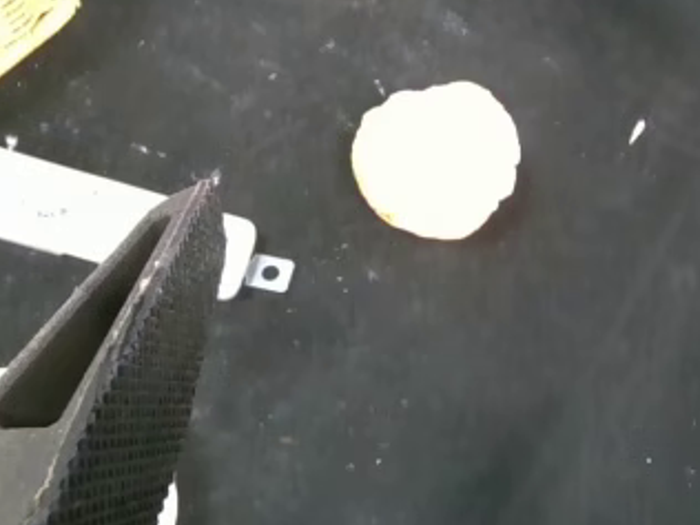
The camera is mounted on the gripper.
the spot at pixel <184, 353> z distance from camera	10.7 cm
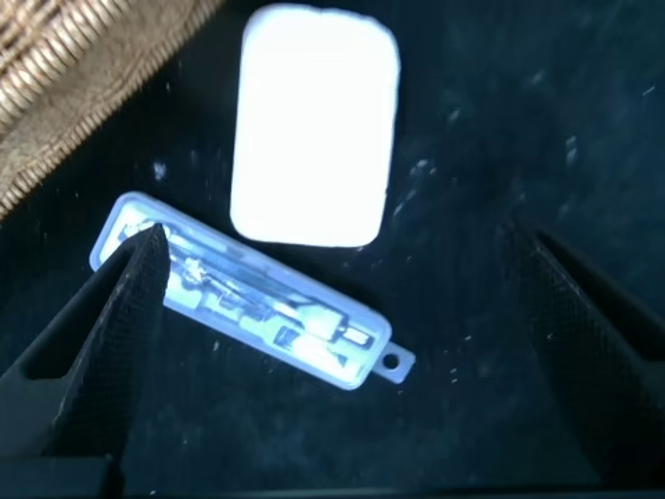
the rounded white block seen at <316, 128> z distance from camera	16.6 cm
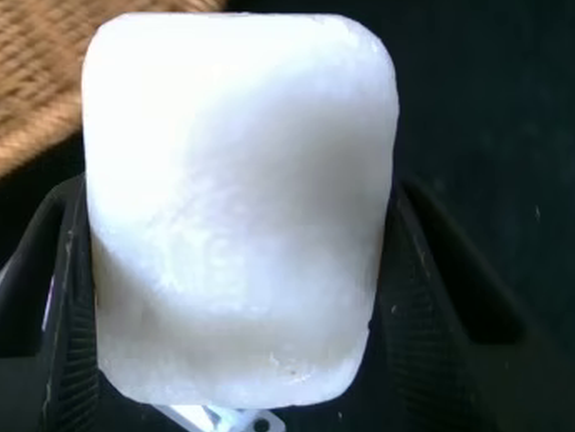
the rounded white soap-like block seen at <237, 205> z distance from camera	10.4 cm
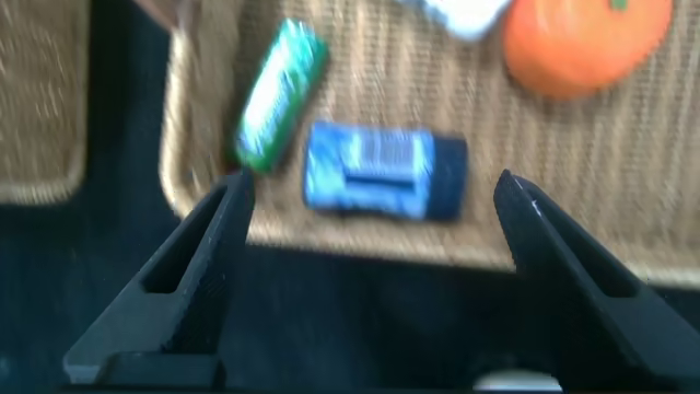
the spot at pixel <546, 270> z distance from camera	9.7 cm
